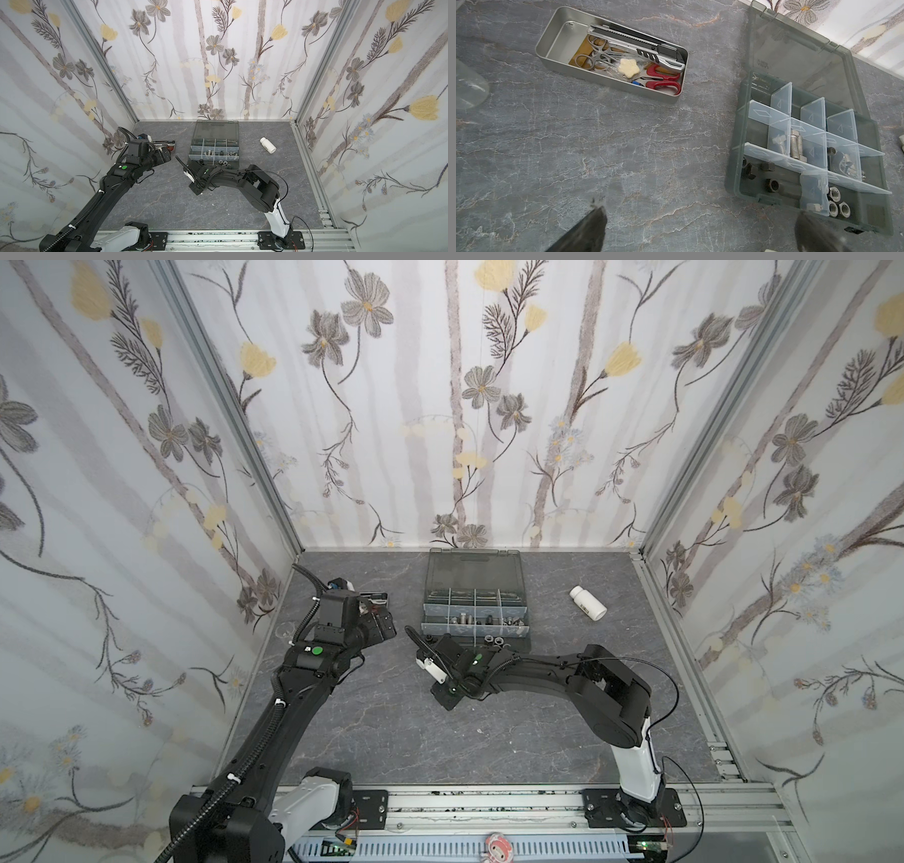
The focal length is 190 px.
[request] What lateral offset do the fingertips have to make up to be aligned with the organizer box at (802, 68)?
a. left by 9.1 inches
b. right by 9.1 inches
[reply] b. right by 9.1 inches
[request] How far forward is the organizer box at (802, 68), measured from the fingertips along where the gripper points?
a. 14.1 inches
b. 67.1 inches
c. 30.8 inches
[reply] a. 14.1 inches
